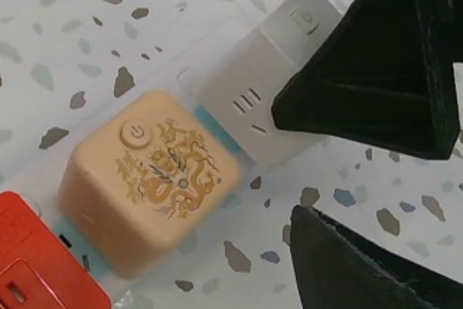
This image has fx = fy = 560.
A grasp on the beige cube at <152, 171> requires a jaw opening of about 7.2cm.
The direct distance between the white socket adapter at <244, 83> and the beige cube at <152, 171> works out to 6.5cm.
